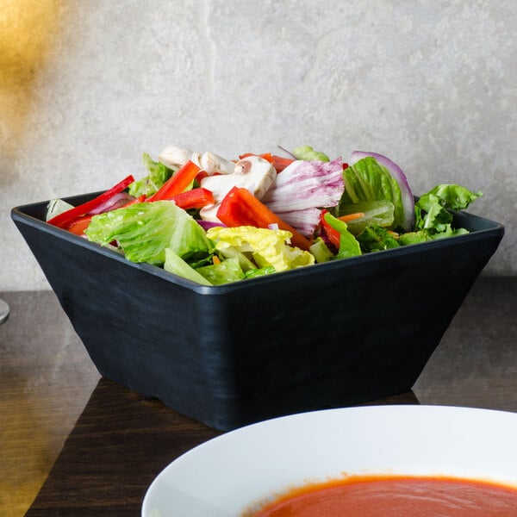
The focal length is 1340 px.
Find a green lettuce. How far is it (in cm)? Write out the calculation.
Position in the image: (151, 232)
Endpoints: (90, 224), (210, 242)
Size in pixels = √((210 − 90)² + (242 − 224)²) = 121 px
Actual size ≈ 6.5 cm
Depth = focal length × actual size / size in pixels = 1340 × 6.5 / 121 = 72.0 cm
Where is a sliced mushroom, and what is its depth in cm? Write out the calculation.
Position in the image: (240, 178)
Endpoints: (200, 210), (271, 165)
Size in pixels = √((271 − 200)² + (210 − 165)²) = 84 px
Actual size ≈ 4.8 cm
Depth = focal length × actual size / size in pixels = 1340 × 4.8 / 84 = 76.6 cm
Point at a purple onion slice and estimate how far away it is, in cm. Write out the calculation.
Position in the image: (398, 179)
Endpoints: (364, 151), (414, 223)
Size in pixels = √((414 − 364)² + (223 − 151)²) = 88 px
Actual size ≈ 5.3 cm
Depth = focal length × actual size / size in pixels = 1340 × 5.3 / 88 = 80.7 cm
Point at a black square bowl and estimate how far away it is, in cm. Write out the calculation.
Position in the image: (263, 320)
Endpoints: (66, 314), (449, 324)
Size in pixels = √((449 − 66)² + (324 − 314)²) = 383 px
Actual size ≈ 20.4 cm
Depth = focal length × actual size / size in pixels = 1340 × 20.4 / 383 = 71.4 cm
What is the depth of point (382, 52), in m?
0.99
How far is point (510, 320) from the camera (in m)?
0.92
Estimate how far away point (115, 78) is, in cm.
100.2
